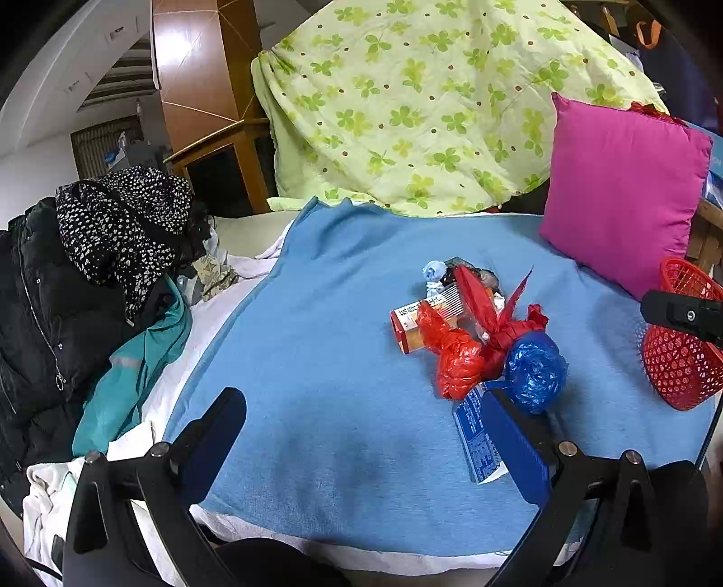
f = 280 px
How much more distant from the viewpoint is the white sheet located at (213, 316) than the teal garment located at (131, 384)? 0.204 m behind.
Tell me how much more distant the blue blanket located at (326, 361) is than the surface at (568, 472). Roughly 0.343 m.
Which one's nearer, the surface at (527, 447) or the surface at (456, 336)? The surface at (527, 447) is closest.
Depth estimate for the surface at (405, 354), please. 0.375 m.
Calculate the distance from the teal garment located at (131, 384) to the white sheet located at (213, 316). They're about 0.250 m apart.
